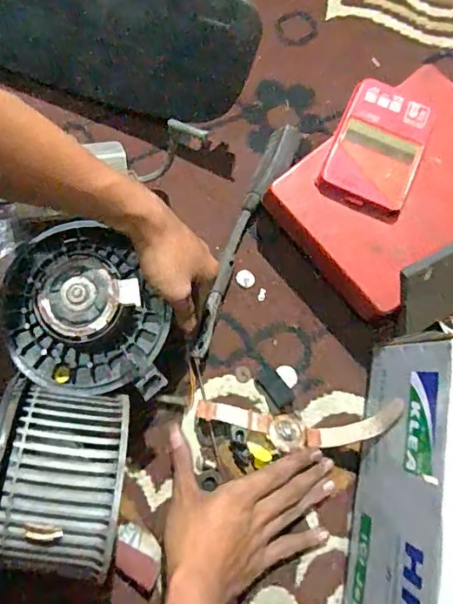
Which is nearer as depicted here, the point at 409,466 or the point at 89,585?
the point at 409,466

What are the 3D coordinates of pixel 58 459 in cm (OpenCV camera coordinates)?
(-13.3, 11.4, 38.4)

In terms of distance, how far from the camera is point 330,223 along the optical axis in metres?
0.519

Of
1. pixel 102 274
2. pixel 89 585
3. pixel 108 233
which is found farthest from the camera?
pixel 89 585

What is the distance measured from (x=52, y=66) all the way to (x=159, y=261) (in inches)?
12.31

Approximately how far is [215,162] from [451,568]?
43.4 cm

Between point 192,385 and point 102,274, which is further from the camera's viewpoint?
point 192,385

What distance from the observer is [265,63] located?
62.0cm

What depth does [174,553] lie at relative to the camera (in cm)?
46.0

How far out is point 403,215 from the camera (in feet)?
1.700

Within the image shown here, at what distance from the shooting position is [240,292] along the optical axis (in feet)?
1.871

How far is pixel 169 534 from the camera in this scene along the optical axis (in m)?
0.477

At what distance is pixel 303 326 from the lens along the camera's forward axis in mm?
577

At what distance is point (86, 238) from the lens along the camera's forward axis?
0.452m

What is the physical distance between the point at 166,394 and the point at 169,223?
0.199 meters

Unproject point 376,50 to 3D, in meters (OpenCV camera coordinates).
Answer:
(0.190, -0.339, 0.650)

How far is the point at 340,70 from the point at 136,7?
11.41 inches

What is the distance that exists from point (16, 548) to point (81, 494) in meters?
0.061

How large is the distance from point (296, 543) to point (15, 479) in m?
0.289

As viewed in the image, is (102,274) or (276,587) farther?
(276,587)

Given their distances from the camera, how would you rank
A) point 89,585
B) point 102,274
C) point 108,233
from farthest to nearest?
point 89,585
point 108,233
point 102,274

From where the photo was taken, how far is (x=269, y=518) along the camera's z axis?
1.676ft

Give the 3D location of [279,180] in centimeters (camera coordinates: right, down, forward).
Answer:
(4.9, -13.4, 52.2)
